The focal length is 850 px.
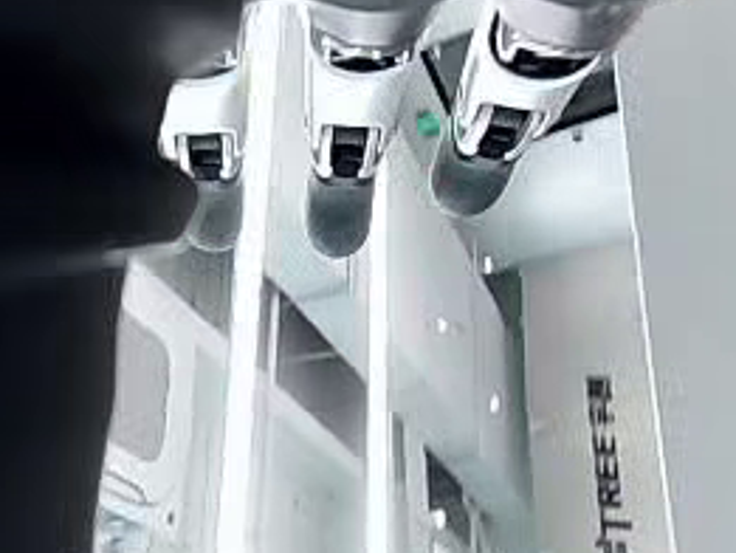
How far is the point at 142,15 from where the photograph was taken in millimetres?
65

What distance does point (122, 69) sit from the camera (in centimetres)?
6.6

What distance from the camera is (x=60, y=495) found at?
0.093 meters

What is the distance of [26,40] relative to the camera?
0.060 meters

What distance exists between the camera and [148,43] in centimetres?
6.7

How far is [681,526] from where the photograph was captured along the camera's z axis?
3.949 ft
